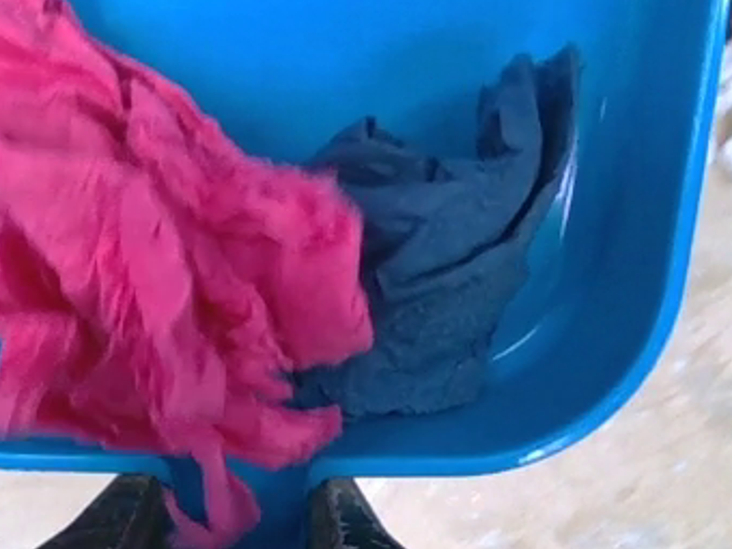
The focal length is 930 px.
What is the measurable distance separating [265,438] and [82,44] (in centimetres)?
5.7

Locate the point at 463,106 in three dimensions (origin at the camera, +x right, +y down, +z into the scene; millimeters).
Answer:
(14, -24, 137)

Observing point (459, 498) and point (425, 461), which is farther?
point (459, 498)

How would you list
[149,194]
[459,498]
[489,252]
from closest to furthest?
[149,194] → [489,252] → [459,498]

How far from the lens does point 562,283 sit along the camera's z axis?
0.464 feet

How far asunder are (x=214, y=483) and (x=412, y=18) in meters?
0.071

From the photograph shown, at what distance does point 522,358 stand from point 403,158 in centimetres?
3.6

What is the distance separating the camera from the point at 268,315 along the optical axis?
0.122 m

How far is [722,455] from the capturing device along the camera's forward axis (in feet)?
1.633

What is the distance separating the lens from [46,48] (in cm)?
11.7

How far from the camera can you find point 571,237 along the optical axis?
0.140m

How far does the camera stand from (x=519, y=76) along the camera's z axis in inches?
5.26

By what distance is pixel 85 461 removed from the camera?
12.1 centimetres

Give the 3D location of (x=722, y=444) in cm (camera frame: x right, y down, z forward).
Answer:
(18.6, 9.0, 49.7)

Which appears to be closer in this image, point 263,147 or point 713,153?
point 263,147

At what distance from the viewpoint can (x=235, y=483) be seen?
125 millimetres

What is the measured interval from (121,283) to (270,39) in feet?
0.141

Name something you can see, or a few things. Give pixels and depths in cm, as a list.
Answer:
- dark blue wad (451, 252): 13.5 cm
- pink wad (95, 237): 11.3 cm
